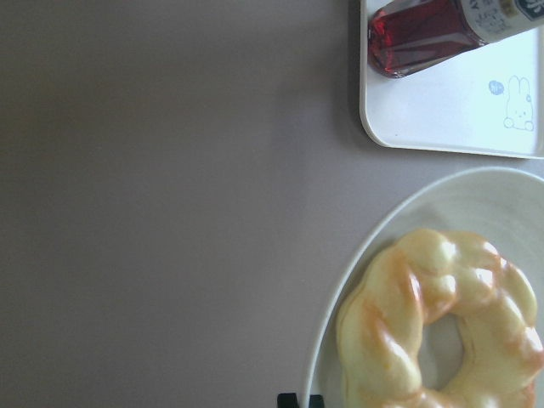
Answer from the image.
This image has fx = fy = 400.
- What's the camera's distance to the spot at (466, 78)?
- 42.9 centimeters
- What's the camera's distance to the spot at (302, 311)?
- 33.9 centimeters
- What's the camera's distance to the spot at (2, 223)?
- 24.1 centimeters
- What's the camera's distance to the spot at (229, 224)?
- 30.8 centimeters
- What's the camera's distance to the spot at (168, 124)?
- 28.6 centimeters
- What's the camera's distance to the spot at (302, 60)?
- 33.6 centimeters
